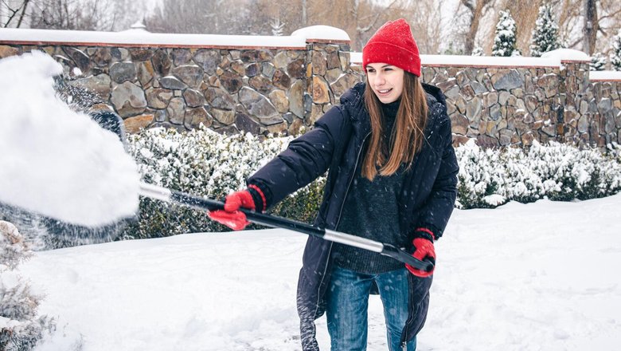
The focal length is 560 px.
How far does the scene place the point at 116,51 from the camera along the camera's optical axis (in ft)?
24.5

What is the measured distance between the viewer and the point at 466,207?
7207 millimetres

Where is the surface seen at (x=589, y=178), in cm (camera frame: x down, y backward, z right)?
(4, -794, 393)

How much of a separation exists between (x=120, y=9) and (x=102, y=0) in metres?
7.93

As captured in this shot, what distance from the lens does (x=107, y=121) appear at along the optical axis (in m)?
2.56

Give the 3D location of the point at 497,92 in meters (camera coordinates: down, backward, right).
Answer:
(-1.41, -9.52, 3.16)

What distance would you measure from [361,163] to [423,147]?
0.92 feet

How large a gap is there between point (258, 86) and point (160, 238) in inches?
135

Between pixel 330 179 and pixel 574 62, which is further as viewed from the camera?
pixel 574 62

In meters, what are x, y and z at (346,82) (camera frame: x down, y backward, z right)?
(-1.34, -8.13, 0.52)

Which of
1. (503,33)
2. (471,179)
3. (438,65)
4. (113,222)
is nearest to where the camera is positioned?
(113,222)

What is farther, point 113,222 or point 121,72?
point 121,72

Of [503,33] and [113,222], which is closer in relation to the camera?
[113,222]

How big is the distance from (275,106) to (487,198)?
3.22m

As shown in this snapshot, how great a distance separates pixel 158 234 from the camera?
5.40 meters

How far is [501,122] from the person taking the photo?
31.5ft

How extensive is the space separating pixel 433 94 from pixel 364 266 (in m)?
0.85

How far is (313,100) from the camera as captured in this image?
8008mm

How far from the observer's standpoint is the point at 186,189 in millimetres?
5535

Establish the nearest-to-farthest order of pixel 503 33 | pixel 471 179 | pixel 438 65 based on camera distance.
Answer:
pixel 471 179
pixel 438 65
pixel 503 33

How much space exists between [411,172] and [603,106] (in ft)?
32.5

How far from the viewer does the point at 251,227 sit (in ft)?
19.3

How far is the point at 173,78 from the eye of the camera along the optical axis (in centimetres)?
779
